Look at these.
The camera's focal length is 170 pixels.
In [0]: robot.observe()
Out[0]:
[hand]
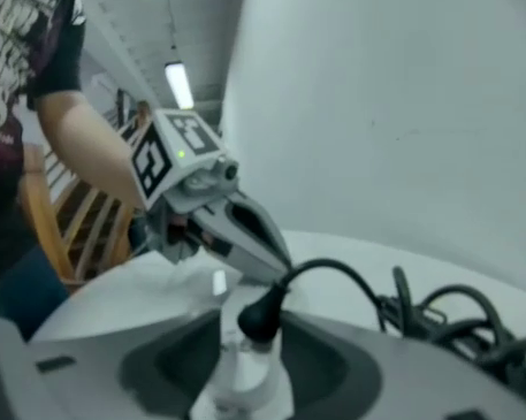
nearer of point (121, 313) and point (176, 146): Point (176, 146)
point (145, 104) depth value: 213.3 cm
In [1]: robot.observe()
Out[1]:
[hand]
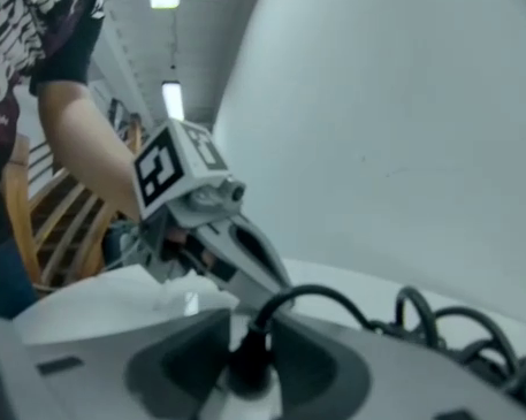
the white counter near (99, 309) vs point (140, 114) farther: Point (140, 114)
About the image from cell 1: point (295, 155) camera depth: 59.0 cm
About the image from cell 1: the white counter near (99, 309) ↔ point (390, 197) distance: 50.6 cm
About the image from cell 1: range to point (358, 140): 35.3 cm
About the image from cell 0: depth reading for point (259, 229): 18.7 cm
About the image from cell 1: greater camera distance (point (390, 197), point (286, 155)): Point (286, 155)
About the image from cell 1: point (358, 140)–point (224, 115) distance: 177.6 cm
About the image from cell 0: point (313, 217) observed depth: 58.9 cm
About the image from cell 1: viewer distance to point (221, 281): 13.3 cm
